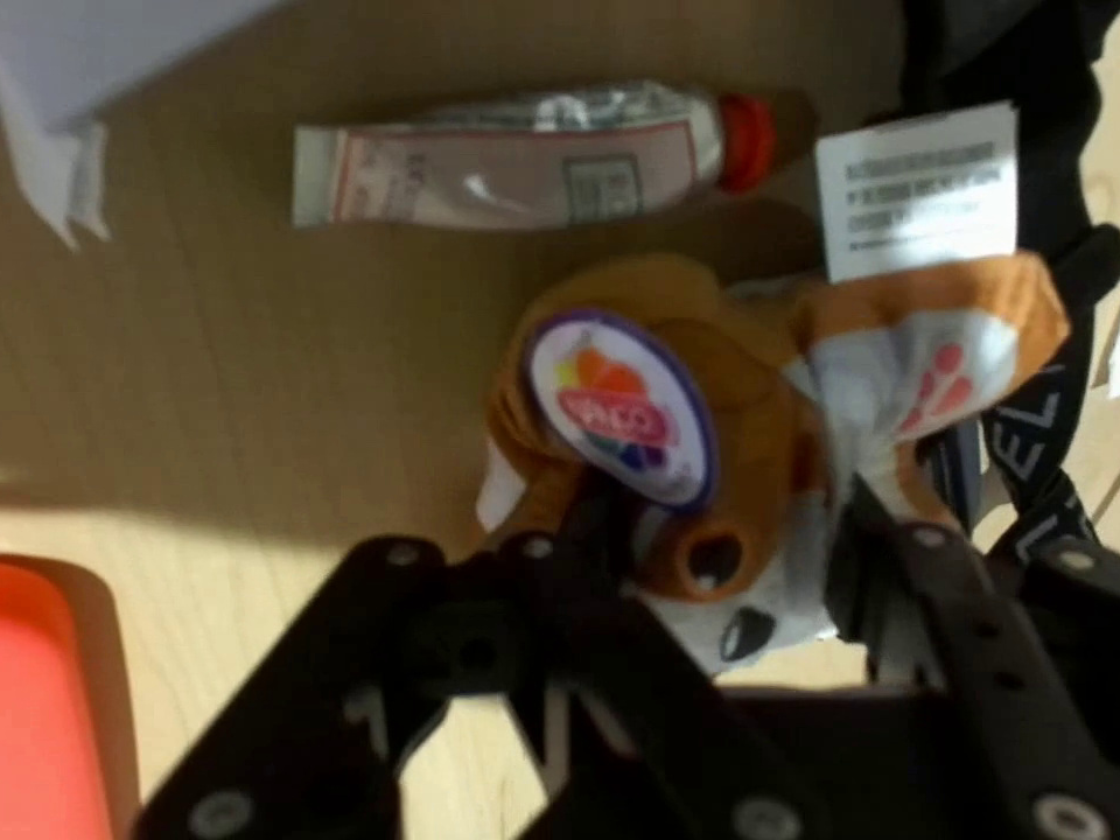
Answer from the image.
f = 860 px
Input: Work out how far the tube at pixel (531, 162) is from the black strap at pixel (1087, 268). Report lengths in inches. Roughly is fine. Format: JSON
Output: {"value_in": 5}
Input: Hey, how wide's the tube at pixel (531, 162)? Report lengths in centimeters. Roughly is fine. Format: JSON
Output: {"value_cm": 2}
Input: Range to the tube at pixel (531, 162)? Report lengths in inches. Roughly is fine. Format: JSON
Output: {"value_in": 5}
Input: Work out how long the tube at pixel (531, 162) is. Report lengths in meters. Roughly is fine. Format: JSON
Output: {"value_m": 0.08}
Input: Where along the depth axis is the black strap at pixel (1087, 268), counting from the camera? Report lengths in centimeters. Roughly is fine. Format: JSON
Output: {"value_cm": 17}
